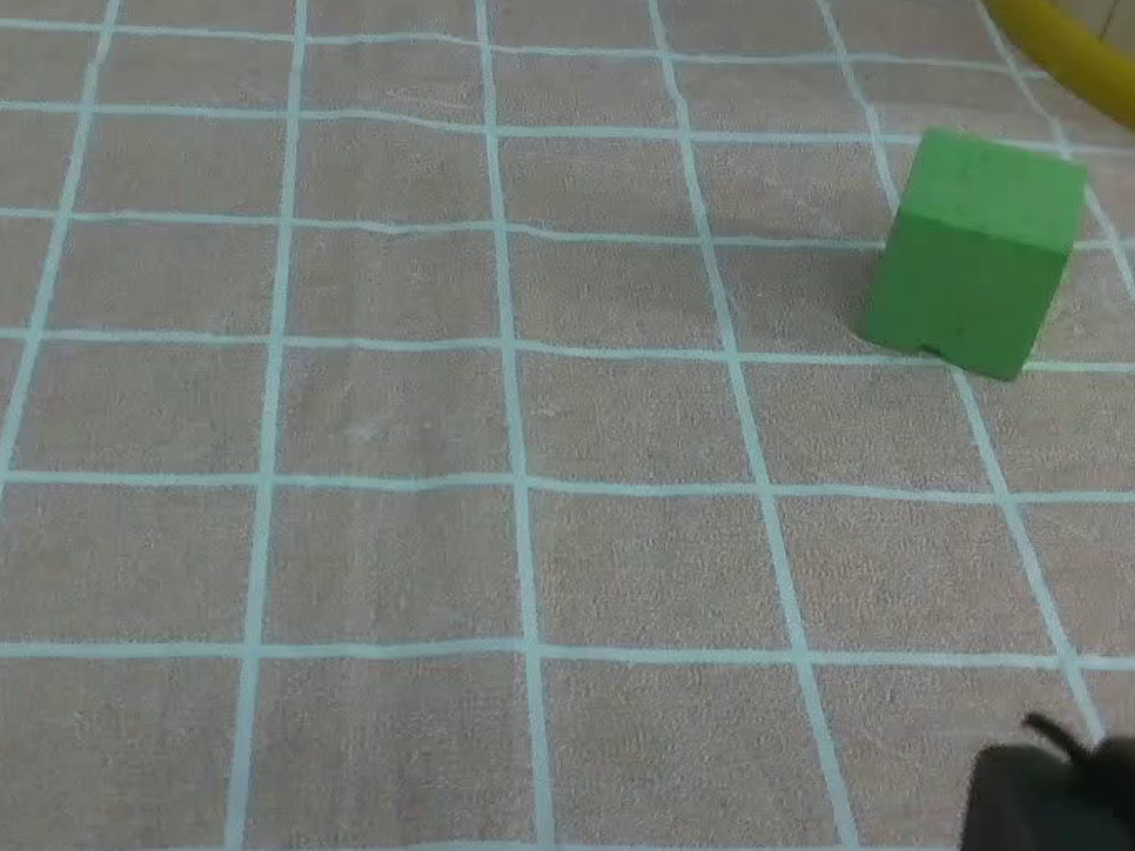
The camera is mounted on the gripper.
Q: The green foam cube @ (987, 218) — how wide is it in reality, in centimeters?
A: 3.3 centimetres
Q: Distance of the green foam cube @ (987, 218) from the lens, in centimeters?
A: 29.1 centimetres
